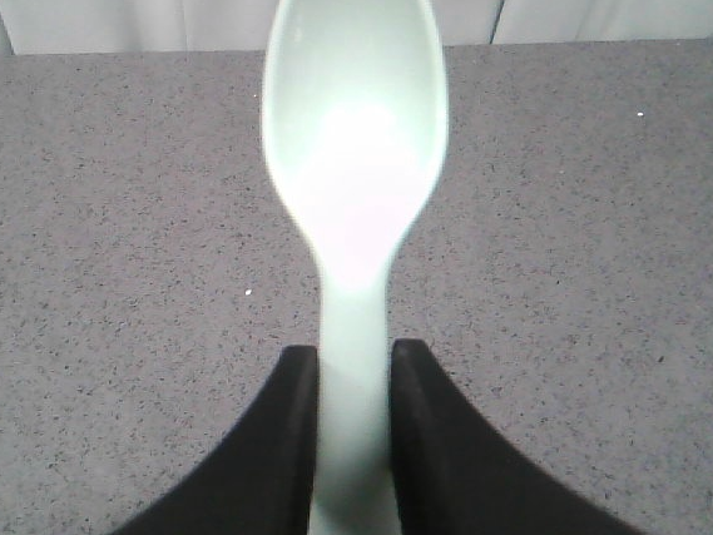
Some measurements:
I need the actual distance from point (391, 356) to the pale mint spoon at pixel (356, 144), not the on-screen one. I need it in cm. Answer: About 6 cm.
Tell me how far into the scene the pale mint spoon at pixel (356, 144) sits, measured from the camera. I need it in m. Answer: Roughly 0.15 m.
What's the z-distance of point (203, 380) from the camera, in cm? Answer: Depth: 43 cm.
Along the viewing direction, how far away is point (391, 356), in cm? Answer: The camera is 11 cm from point (391, 356).
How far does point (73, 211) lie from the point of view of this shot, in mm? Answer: Close to 502 mm.
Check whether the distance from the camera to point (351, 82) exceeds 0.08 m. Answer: yes
